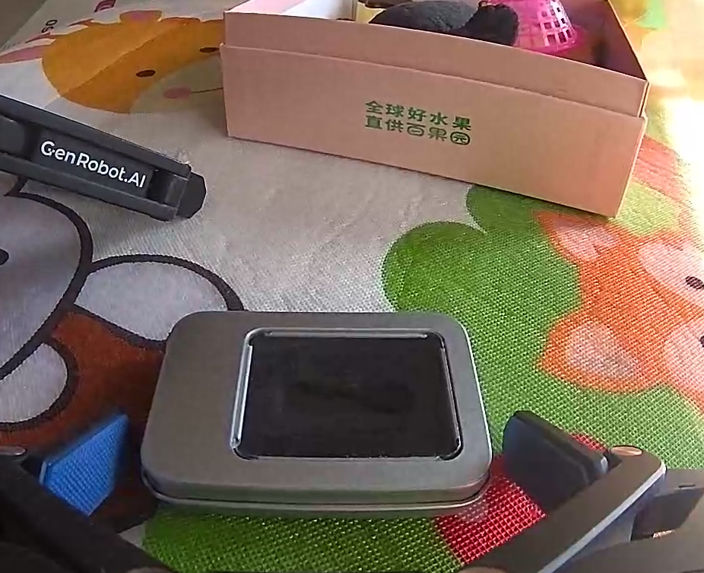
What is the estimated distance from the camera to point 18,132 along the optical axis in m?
0.127

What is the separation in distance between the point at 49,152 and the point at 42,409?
79 millimetres

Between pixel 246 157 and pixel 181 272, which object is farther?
pixel 246 157

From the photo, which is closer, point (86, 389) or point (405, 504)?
point (405, 504)

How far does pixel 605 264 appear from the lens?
22.1cm

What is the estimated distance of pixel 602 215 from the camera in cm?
24.5

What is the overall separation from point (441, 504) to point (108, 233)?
178mm

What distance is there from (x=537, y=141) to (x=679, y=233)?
0.086m

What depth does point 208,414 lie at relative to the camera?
12.6 cm

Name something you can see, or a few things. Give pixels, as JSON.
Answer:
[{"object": "dark window", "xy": [316, 415]}]

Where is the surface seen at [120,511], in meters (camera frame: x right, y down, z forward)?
(-0.058, 0.057, 0.127)

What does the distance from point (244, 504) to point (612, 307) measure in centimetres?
15.5

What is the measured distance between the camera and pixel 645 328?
194 millimetres

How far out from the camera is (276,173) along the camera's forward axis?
26.2 centimetres

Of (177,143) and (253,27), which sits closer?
(253,27)

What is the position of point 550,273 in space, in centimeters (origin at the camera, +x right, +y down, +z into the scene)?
(7.8, -0.5, 21.5)

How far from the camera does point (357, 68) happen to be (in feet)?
0.780

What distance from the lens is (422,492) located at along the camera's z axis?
11.6 cm
